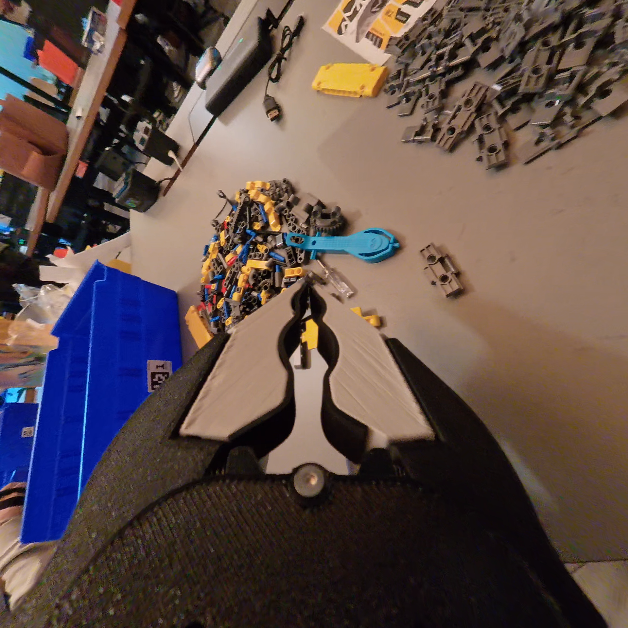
Work out whether the blue bin at pixel 102,373 or the small grey link at pixel 441,270 is the more distant one. Answer: the blue bin
Work out whether pixel 131,122 or the yellow panel at pixel 349,79 is the more distant one. Answer: pixel 131,122
Work out whether the black pack at pixel 238,60 or the sticker sheet at pixel 370,16 is the more distant one. Answer: the black pack
Work out whether pixel 273,185 or pixel 589,586 is the more distant one. Answer: pixel 273,185
Work out whether pixel 588,586 or pixel 311,449 is the more distant one. Answer: pixel 311,449
